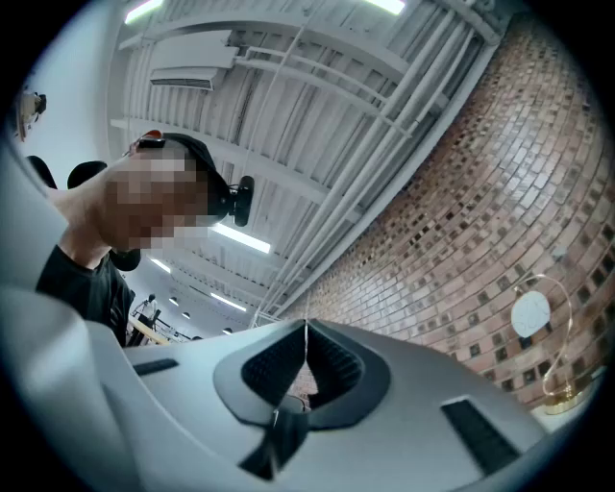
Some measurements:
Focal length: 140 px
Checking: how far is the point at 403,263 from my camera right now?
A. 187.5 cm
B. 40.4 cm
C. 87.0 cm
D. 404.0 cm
C

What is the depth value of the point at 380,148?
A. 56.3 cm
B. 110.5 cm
B

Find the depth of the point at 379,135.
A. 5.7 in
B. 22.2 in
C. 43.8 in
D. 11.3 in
C

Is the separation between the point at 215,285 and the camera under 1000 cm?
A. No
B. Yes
B

